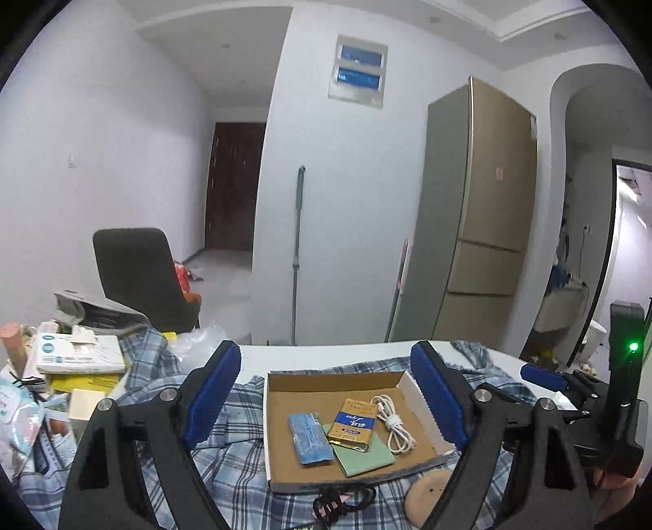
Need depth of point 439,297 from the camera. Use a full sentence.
Measured from the camera, point 439,297 is 1124 millimetres away.

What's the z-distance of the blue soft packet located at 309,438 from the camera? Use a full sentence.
The depth of the blue soft packet located at 309,438 is 256 millimetres.

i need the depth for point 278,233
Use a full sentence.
Point 278,233 lies at roughly 1355 millimetres from the camera.

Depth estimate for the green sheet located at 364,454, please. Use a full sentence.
Along the camera's viewing axis, the green sheet located at 364,454 is 255 millimetres out.

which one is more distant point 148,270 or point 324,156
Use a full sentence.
Comparing point 148,270 with point 324,156, the object at greater depth is point 324,156.

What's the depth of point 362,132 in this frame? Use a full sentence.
Point 362,132 appears at a camera distance of 1238 millimetres.

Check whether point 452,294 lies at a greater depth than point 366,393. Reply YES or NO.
YES.

